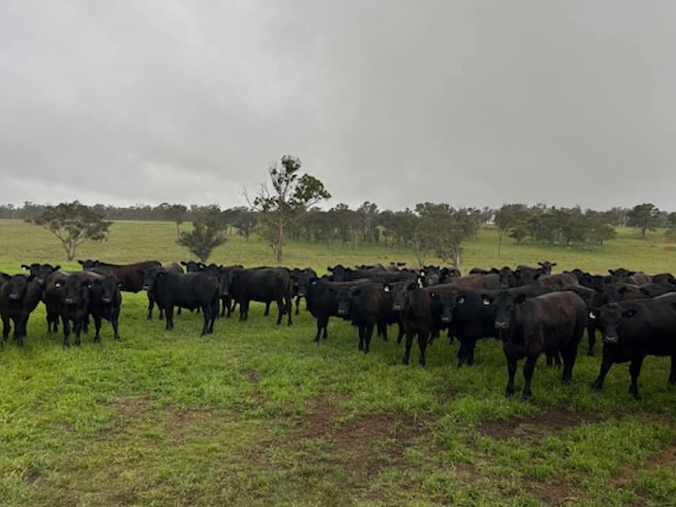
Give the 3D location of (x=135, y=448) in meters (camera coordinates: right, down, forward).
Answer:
(-2.72, 2.62, 6.29)

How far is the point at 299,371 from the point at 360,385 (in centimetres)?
149

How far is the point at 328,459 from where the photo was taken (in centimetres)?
617

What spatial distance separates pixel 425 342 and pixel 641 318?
4.25 metres

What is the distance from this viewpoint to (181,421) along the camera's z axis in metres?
7.29

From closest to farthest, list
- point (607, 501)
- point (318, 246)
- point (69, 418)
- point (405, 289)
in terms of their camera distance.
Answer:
point (607, 501)
point (69, 418)
point (405, 289)
point (318, 246)

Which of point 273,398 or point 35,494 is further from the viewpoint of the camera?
point 273,398

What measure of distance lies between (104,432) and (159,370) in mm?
2867

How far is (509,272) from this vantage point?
54.5 ft

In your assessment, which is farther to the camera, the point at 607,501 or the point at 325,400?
the point at 325,400

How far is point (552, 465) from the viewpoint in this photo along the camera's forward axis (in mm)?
5817

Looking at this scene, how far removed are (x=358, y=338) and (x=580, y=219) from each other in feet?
233

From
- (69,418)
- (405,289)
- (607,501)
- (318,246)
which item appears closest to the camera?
(607,501)

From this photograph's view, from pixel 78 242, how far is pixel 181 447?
5762 centimetres

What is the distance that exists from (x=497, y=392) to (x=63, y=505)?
6.72 m

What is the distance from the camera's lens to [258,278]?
1597cm

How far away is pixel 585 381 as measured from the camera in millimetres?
9005

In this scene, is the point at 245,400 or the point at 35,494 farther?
the point at 245,400

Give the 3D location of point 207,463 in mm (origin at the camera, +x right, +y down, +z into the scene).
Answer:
(-1657, 2673, 5935)

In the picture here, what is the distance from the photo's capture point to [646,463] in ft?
19.3

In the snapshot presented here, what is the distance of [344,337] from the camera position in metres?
13.0

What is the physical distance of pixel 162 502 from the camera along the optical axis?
510 centimetres

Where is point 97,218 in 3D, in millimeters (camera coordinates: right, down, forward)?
(-26421, -3863, 51588)
